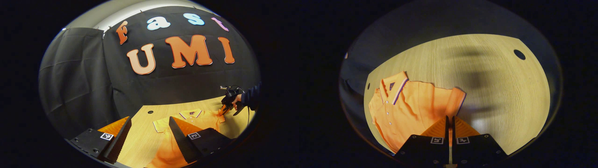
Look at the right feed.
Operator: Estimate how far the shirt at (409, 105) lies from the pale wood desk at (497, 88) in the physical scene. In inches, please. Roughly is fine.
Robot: 9 in
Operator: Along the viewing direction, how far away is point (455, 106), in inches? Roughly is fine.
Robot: 6 in
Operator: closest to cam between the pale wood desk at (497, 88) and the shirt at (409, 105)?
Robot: the pale wood desk
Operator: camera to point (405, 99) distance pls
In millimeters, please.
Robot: 185 mm
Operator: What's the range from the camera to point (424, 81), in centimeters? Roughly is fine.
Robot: 20 cm
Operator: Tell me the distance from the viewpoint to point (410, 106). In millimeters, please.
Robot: 176 mm
